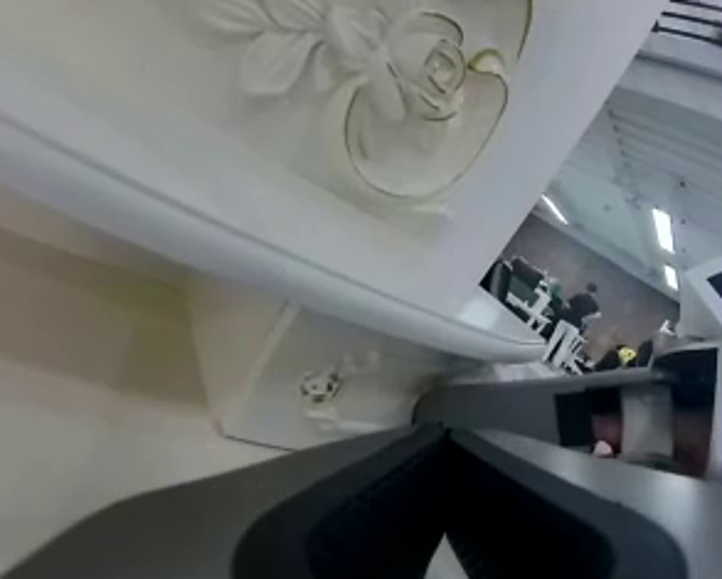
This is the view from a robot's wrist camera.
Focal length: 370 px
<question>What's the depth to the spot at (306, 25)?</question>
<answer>Around 0.167 meters.</answer>
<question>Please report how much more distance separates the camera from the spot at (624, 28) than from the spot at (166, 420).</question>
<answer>Close to 0.150 meters.</answer>
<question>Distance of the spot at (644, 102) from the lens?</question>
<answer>The camera is 1.897 meters from the spot at (644, 102).</answer>
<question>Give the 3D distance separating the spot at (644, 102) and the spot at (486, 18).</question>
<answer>The distance is about 2.745 meters.</answer>
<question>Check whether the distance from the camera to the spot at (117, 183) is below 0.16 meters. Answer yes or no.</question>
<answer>Yes.</answer>
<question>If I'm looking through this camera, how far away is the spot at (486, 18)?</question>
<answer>Roughly 0.200 meters from the viewpoint.</answer>
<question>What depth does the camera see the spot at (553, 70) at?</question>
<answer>Its depth is about 0.283 meters.</answer>
